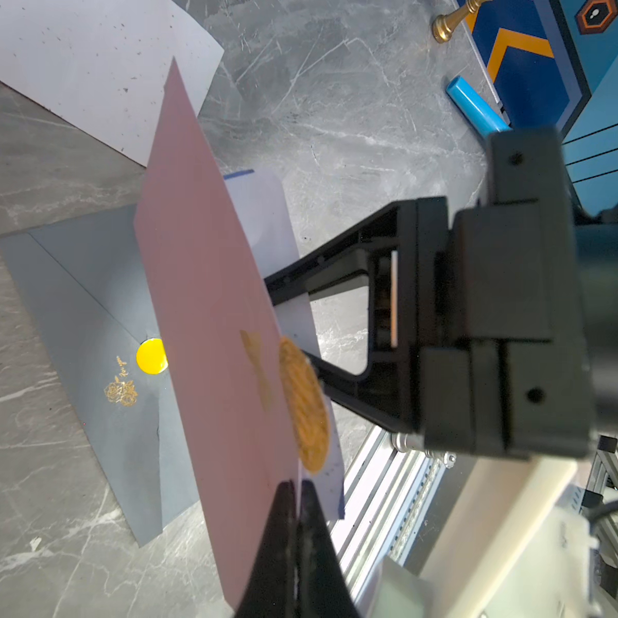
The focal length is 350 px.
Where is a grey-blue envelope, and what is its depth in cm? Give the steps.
Location: (83, 289)
Edges: (65, 220), (146, 543)
Size in the image = sqrt((146 - 65)^2 + (543 - 220)^2) = 333 px
Actual size: about 22.5 cm
Depth = focal length * actual size / size in the image = 350 * 22.5 / 333 = 23.6 cm
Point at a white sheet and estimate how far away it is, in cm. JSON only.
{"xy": [55, 57], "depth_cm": 23.8}
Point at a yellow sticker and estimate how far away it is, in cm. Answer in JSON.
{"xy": [148, 356], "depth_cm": 26.1}
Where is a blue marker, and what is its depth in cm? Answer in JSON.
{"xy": [475, 109], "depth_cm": 45.5}
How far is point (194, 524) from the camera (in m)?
0.275
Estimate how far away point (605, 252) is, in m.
0.087
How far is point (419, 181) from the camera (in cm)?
42.5
